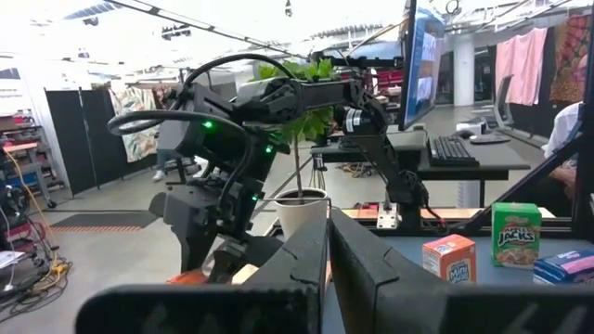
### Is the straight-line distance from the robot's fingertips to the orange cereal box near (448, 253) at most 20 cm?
no

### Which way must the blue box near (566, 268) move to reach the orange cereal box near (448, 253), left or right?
left

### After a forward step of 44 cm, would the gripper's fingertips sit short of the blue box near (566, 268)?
no

